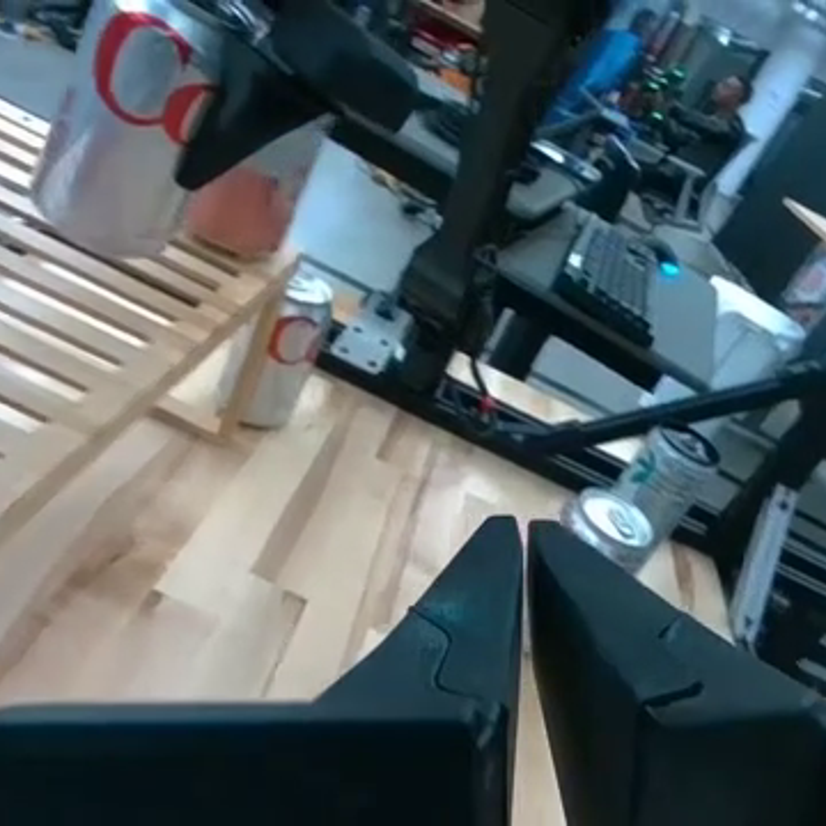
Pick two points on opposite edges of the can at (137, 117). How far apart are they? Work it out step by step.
Physical size ≈ 5.4 cm
Endpoints: (66, 92), (189, 136)
Size in the image = √((189 − 66)² + (136 − 92)²) = 131 px
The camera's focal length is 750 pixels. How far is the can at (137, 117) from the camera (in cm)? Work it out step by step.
Distance from the camera = focal length × physical size ÷ size in the image = 750 × 5.4 ÷ 131 = 30.9 cm
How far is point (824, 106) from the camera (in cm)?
399.5
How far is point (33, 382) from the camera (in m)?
0.291
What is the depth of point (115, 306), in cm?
35.6
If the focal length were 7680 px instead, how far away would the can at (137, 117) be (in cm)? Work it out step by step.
Distance from the camera = focal length × physical size ÷ size in the image = 7680 × 5.4 ÷ 131 = 316.6 cm
